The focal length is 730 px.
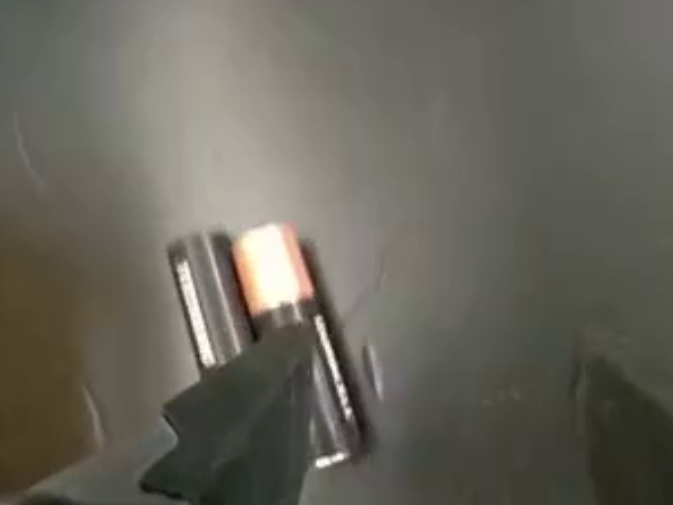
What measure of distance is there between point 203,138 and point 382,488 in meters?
0.10

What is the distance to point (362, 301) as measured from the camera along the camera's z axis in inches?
6.77

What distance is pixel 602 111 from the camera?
6.73 inches

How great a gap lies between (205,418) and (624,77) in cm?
14.1

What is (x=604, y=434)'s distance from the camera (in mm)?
90

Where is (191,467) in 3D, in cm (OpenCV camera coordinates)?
(-1.3, 1.9, 6.5)

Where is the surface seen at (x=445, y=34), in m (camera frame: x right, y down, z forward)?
(0.028, -0.055, 0.181)

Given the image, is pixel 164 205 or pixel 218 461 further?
pixel 164 205

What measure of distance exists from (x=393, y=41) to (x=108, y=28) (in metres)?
0.08

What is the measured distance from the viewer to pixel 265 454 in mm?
79

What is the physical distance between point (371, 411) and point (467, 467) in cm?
2.5

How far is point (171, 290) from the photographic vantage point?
180mm

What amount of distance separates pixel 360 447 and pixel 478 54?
99 millimetres

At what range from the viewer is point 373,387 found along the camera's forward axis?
168 millimetres

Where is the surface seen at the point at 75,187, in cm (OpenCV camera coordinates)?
(-6.7, -1.7, 19.0)

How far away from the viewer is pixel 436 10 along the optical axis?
183 mm

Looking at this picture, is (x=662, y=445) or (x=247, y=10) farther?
(x=247, y=10)

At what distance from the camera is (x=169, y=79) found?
19.0cm

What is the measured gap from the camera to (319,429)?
0.16 metres

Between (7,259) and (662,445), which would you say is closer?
(662,445)

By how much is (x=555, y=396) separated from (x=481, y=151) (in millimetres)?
60
